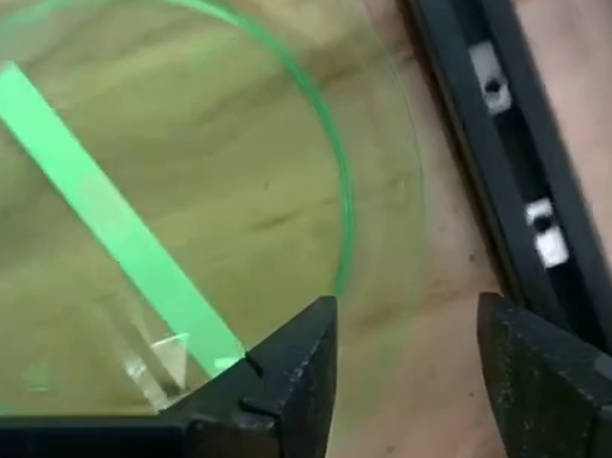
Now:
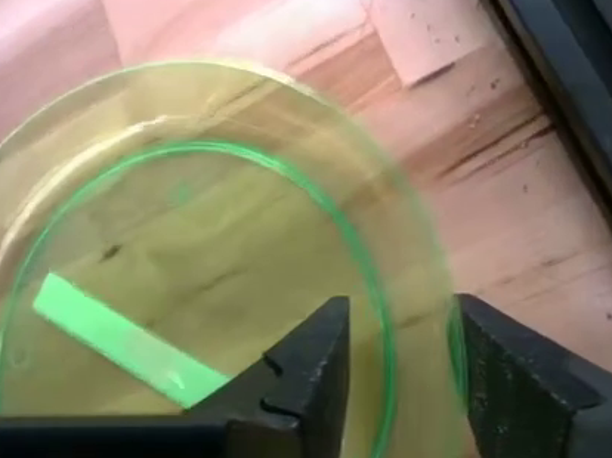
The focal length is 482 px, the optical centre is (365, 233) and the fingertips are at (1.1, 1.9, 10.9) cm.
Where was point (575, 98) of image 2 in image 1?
[434, 33]
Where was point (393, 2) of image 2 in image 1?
out of view
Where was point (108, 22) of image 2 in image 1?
out of view
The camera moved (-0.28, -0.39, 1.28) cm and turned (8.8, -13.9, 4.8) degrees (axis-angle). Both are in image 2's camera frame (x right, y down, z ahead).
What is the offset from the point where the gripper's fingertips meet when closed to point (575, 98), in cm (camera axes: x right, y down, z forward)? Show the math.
Same point in image 1: (434, 33)
Lens distortion: small
With the camera's turn undone = (434, 33) rotated by (-8.8, 13.9, -4.8) degrees = (538, 96)
Parallax in x = 538 − 575 = -37 px
Pixels from centre = 538 − 365 = 173 px
Depth = (focal length × move right − pixels from centre × move ahead) ÷ parallax = (482 × (-0.28) − 173 × 1.28) ÷ (-37) = (-134.96 − 221.44) ÷ (-37) = -356.4 ÷ (-37) = 9.6 cm
Right of the camera = (x − centre x) × depth ÷ focal length = (575 − 365) × 9.6 ÷ 482 = 4.2 cm
Down from the camera = (y − centre y) × depth ÷ focal length = (98 − 233) × 9.6 ÷ 482 = -2.7 cm
From the fingertips = (right, down, depth) − fingertips = (4.2, -2.7, 9.6) − (1.1, 1.9, 10.9) = (3.1, -4.6, -1.3) cm
Is that point where the fingertips would close? no
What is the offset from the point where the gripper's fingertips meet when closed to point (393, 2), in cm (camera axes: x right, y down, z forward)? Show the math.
Same point in image 1: out of view, so can't triangulate
Depth ≈ 12.9 cm
Right of the camera = (x − centre x) × depth ÷ focal length = (393 − 365) × 12.9 ÷ 482 = 0.7 cm
Down from the camera = (y − centre y) × depth ÷ focal length = (2 − 233) × 12.9 ÷ 482 = -6.2 cm
From the fingertips = (right, down, depth) − fingertips = (0.7, -6.2, 12.9) − (1.1, 1.9, 10.9) = (-0.4, -8.1, 2.0) cm
Is that point where the fingertips would close? no
